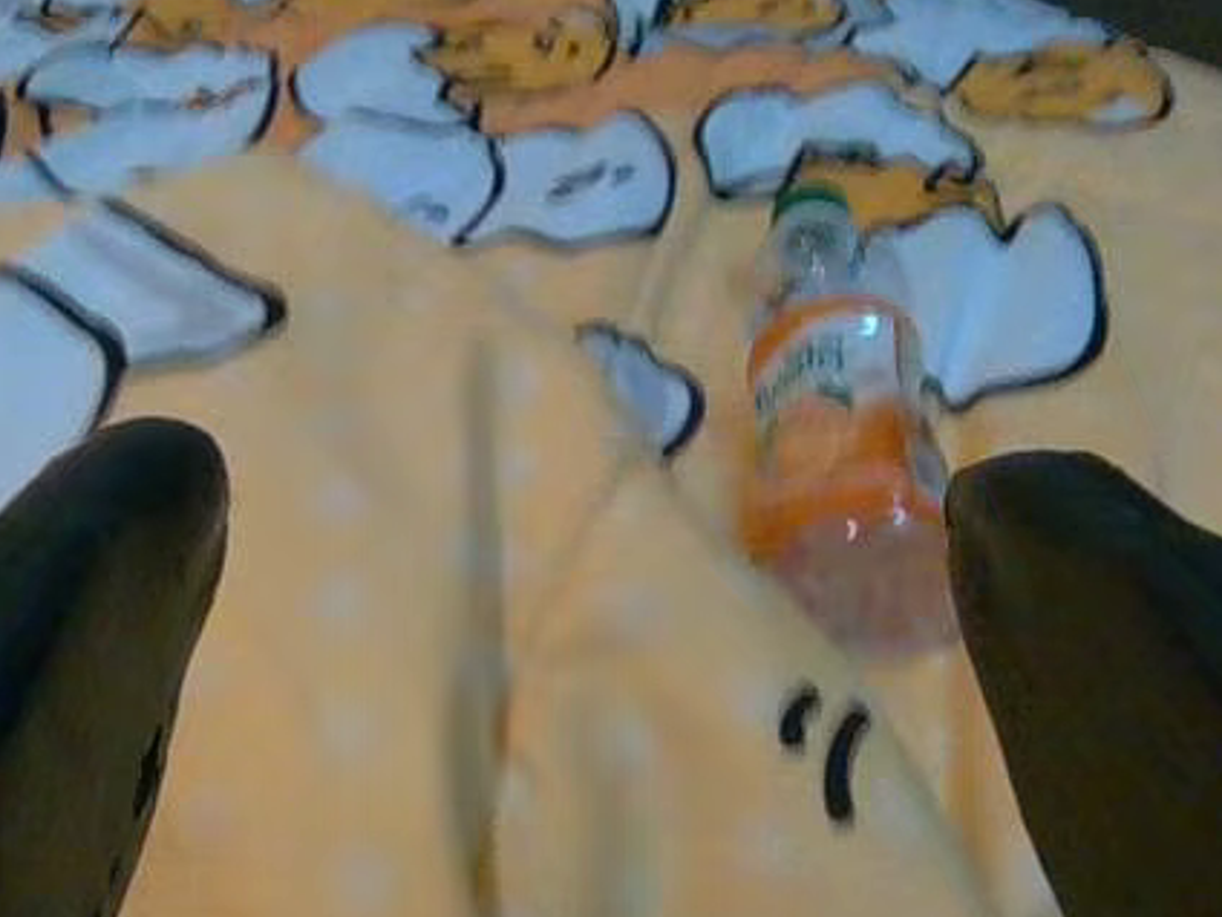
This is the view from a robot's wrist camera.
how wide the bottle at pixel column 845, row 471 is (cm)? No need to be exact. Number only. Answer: 5
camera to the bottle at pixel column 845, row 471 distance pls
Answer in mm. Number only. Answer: 310
